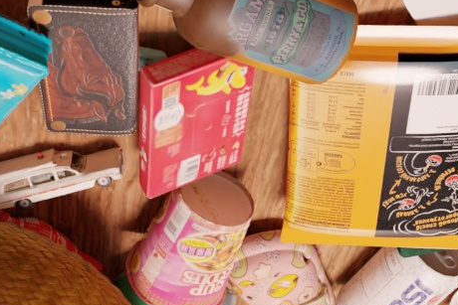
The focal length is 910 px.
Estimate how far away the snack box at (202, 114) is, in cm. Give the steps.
Edges: (193, 48), (193, 181)
Physical size ≈ 10.2 cm
Size in the image = 181 − 48 = 133 px
Distance from the camera = focal length × physical size / size in the image = 910 × 10.2 / 133 = 69.8 cm
